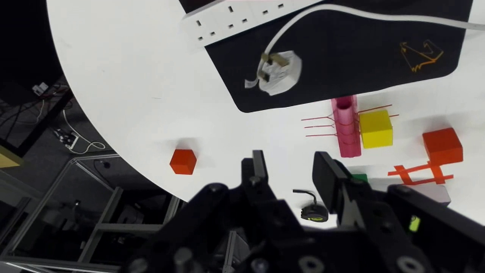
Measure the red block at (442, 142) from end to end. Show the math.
Physical size ≈ 6.5 cm
Opposite edges: (440, 130), (447, 163)
Size in the image = √((447 − 440)² + (163 − 130)²) = 34 px
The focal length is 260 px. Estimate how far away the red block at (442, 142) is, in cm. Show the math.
Depth = focal length × physical size / size in the image = 260 × 6.5 / 34 = 49.7 cm
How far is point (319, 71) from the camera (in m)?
0.44
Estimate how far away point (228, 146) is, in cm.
65.4
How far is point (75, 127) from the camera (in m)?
2.03
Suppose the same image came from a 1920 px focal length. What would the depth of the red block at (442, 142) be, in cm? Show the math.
Depth = focal length × physical size / size in the image = 1920 × 6.5 / 34 = 367.1 cm
